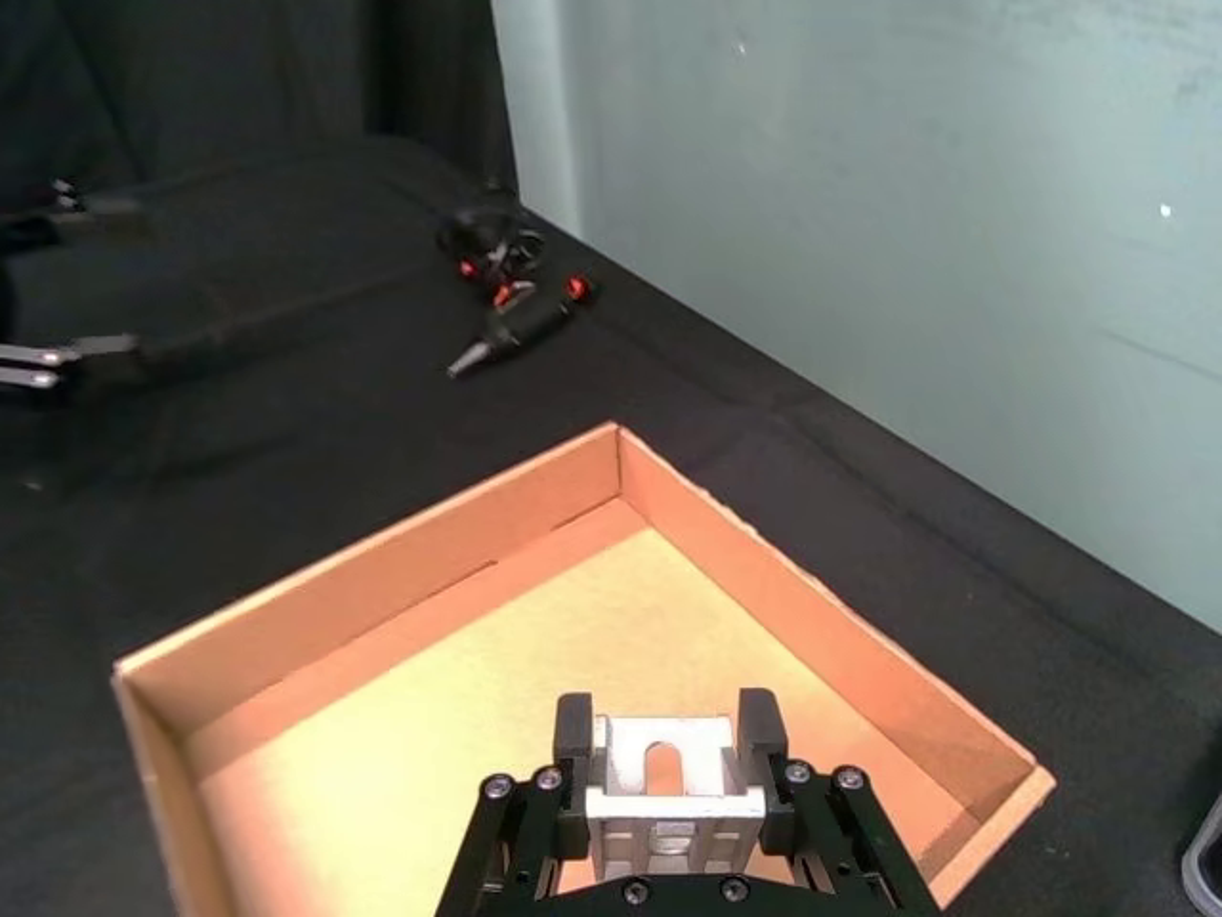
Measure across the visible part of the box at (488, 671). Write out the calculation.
Actual span ≈ 25.0 cm
Endpoints: (115, 680), (913, 662)
Apparent span = sqrt((913 - 115)^2 + (680 - 662)^2) = 798 px
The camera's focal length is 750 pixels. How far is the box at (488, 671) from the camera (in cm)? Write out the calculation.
Distance from the camera = focal length * actual span / apparent span = 750 * 25.0 / 798 = 23.5 cm
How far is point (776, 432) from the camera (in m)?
0.375
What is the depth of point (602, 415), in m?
0.392
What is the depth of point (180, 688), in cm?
24.9
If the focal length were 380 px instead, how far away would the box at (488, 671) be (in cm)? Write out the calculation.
Distance from the camera = focal length * actual span / apparent span = 380 * 25.0 / 798 = 11.9 cm
